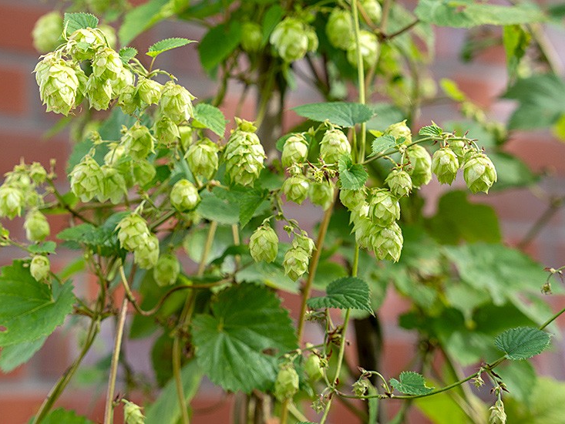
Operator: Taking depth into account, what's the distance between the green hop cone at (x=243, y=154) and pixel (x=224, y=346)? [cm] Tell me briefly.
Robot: It comes to 19.8 cm.
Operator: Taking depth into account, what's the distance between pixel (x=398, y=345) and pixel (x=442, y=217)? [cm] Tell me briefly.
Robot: It comes to 44.5 cm.
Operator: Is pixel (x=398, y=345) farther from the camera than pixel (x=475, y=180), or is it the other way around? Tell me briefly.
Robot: It would be pixel (x=398, y=345).
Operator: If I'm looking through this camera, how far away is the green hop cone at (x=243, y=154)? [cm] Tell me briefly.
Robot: Maybe 71.8 cm.
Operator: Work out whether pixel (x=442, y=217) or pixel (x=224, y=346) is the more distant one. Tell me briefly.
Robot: Pixel (x=442, y=217) is deeper.
